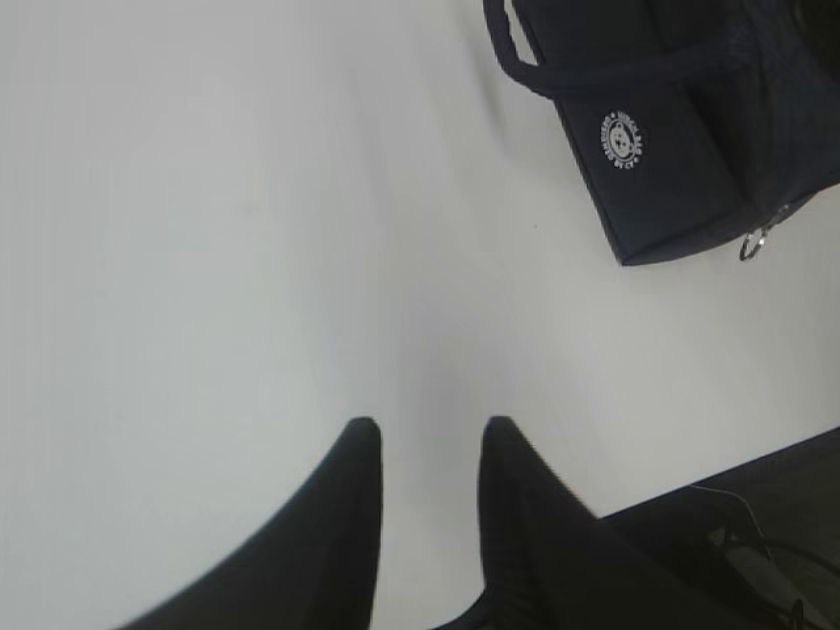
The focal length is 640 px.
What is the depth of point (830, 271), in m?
0.449
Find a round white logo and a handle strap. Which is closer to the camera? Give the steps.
Round white logo: pixel (620, 131), depth ≈ 38.0 cm
Handle strap: pixel (733, 46), depth ≈ 25.9 cm
Depths: 25.9 < 38.0
Closer to the camera: handle strap
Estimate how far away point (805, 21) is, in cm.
28.0
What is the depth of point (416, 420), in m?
0.423
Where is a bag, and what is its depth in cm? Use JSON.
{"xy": [698, 105], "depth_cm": 31.3}
